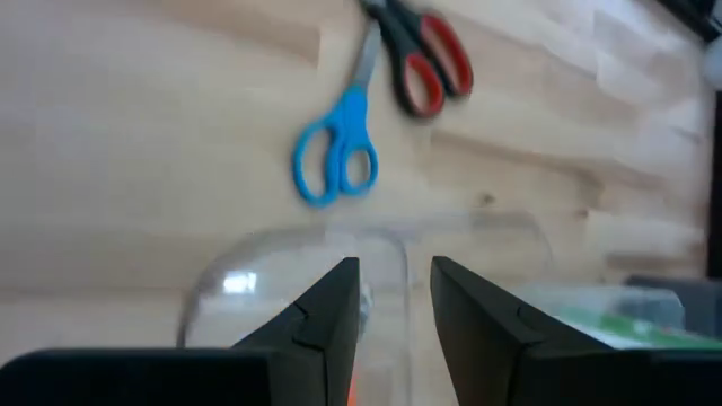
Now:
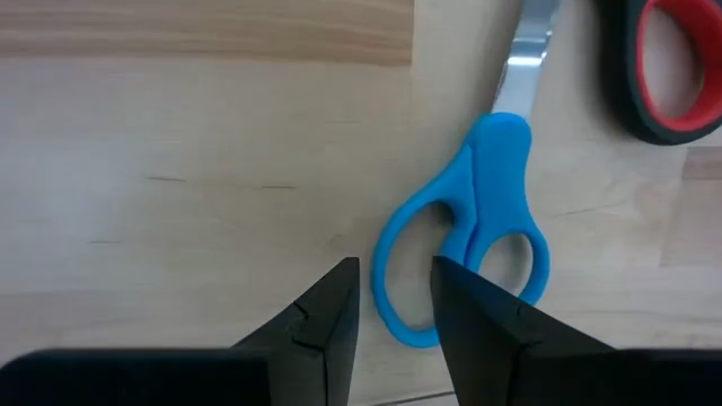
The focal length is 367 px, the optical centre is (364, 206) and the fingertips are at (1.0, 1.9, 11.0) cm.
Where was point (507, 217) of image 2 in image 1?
[358, 138]
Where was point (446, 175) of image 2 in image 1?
[331, 113]
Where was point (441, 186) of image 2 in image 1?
[329, 118]
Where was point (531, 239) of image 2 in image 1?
[369, 153]
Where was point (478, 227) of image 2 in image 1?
[345, 143]
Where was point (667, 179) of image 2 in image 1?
[425, 141]
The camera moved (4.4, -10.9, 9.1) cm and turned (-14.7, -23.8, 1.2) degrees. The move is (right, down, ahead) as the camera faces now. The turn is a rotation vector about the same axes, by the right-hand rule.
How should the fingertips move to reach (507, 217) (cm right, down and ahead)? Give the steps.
In image 1: (358, 138)
Lens distortion: small
Without the rotation = (358, 138) rotated by (14.7, 23.8, -1.2) degrees = (524, 19)
Parallax in y = 19 - 217 = -198 px
Pixels from centre = 19 - 206 = -187 px
Depth = (focal length × move down - pixels from centre × move ahead) / parallax = (367 × (-10.9) - (-187) × 9.1) / (-198) = (-4000.3 - (-1701.7)) / (-198) = -2298.6 / (-198) = 11.6 cm
Right of the camera = (x - centre x) × depth / focal length = (507 - 364) × 11.6 / 367 = 4.5 cm
Down from the camera = (y - centre y) × depth / focal length = (217 - 206) × 11.6 / 367 = 0.3 cm
From the fingertips = (right, down, depth) - fingertips = (4.5, 0.3, 11.6) - (1.0, 1.9, 11.0) = (3.5, -1.6, 0.6) cm
Between the fingers? maybe
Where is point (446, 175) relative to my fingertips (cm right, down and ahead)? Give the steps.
In image 1: (331, 113)
Lens distortion: small
Without the rotation = (331, 113) rotated by (14.7, 23.8, -1.2) degrees = (491, -7)
Parallax in y = -7 - 175 = -182 px
Pixels from centre = -7 - 206 = -213 px
Depth = (focal length × move down - pixels from centre × move ahead) / parallax = (367 × (-10.9) - (-213) × 9.1) / (-182) = (-4000.3 - (-1938.3)) / (-182) = -2062 / (-182) = 11.3 cm
Right of the camera = (x - centre x) × depth / focal length = (446 - 364) × 11.3 / 367 = 2.5 cm
Down from the camera = (y - centre y) × depth / focal length = (175 - 206) × 11.3 / 367 = -1.0 cm
From the fingertips = (right, down, depth) - fingertips = (2.5, -1.0, 11.3) - (1.0, 1.9, 11.0) = (1.5, -2.9, 0.3) cm
Between the fingers? no
